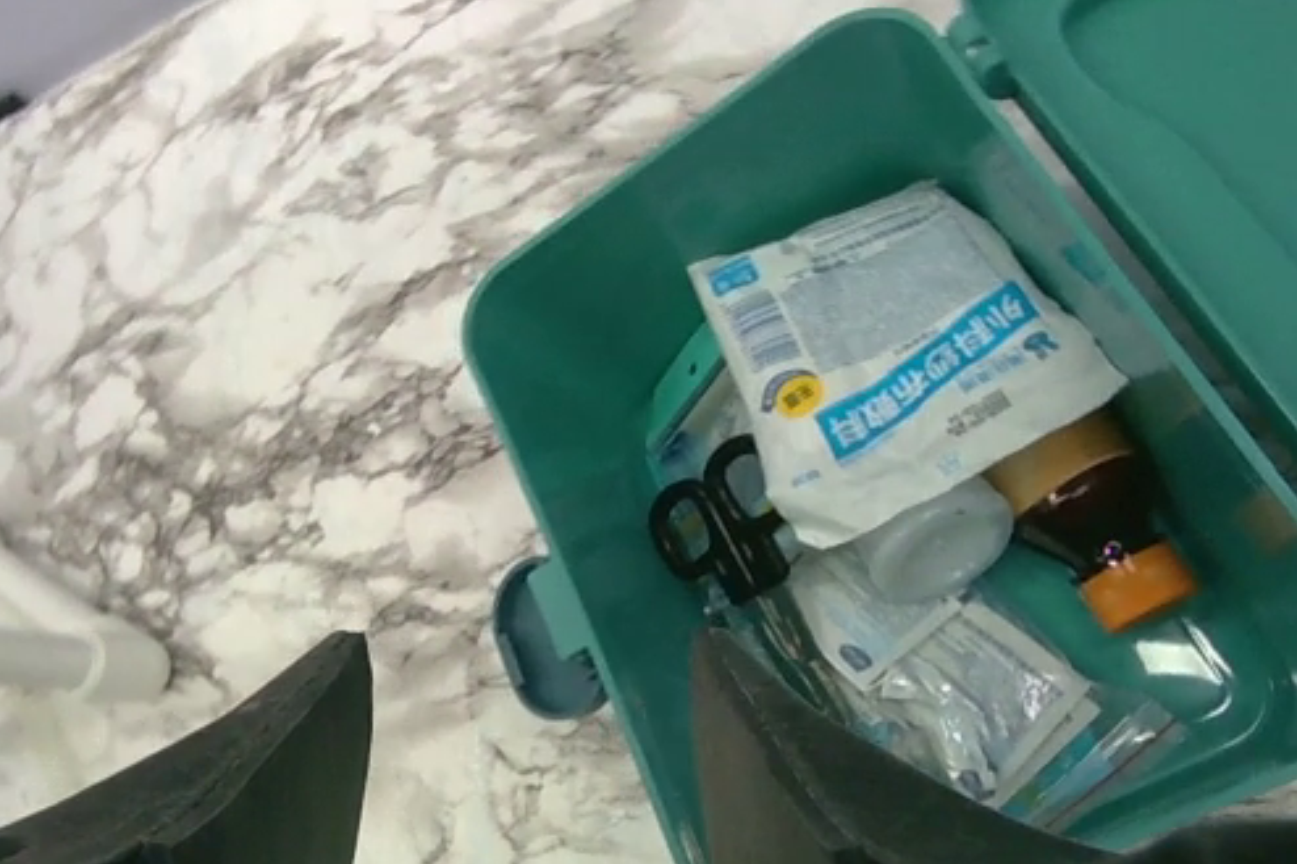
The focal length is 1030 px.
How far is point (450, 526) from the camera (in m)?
0.460
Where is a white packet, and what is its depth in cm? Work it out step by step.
Position in the image: (907, 355)
Opposite edges: (747, 411), (1050, 302)
Size in pixels = sqrt((1050 - 747)^2 + (411 - 302)^2) = 322 px
Physical size ≈ 9.2 cm
Distance = focal length * physical size / size in pixels = 1030 * 9.2 / 322 = 29.4 cm
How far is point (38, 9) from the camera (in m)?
0.650
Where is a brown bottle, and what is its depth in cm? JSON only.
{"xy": [1085, 500], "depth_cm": 30.1}
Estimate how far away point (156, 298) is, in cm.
59.4
